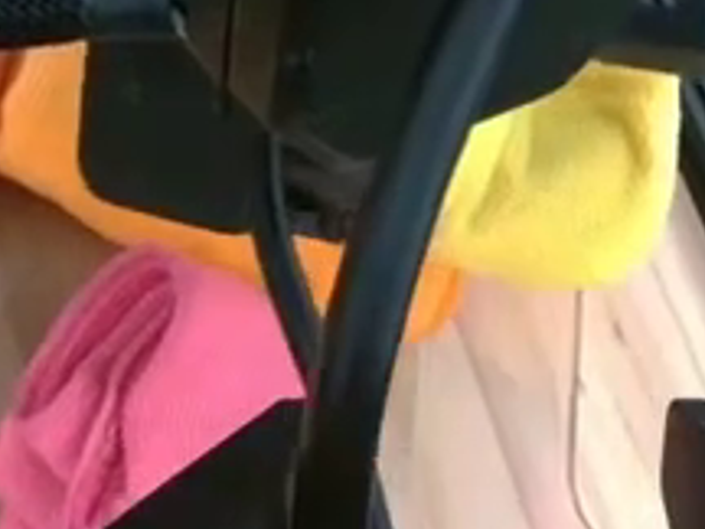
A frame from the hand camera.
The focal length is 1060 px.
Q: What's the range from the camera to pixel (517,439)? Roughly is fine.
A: About 0.37 metres from the camera.
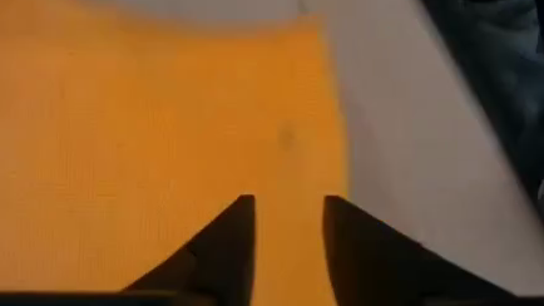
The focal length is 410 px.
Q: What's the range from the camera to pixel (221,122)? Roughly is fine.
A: About 0.18 metres from the camera.
